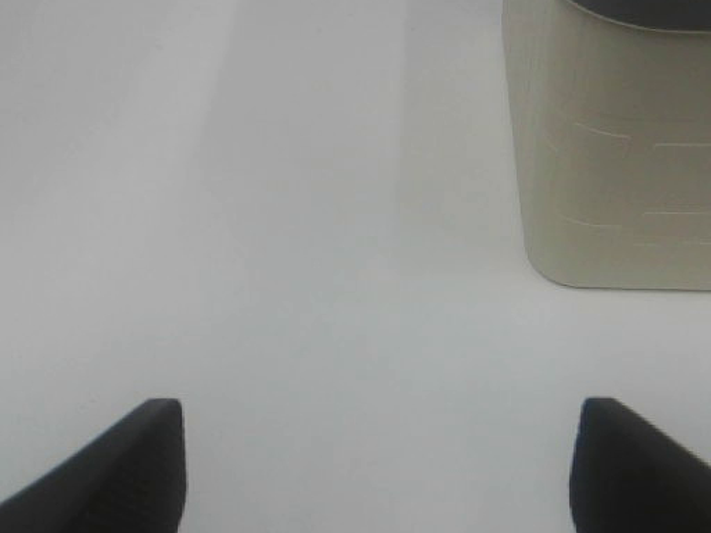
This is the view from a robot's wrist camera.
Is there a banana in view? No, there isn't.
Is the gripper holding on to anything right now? No, nothing is between the gripper's fingers.
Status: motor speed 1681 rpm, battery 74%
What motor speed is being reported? 1681 rpm.
Estimate how far pixel x=97, y=201 lies from the spot at pixel x=282, y=236 in the physical scene. Reply in plain English. approx 139 mm
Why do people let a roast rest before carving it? Resting helps the meat keep its juices when it's cut.
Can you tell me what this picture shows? A plain white surface with part of a beige container at the upper right and two dark gripper fingers at the bottom corners.
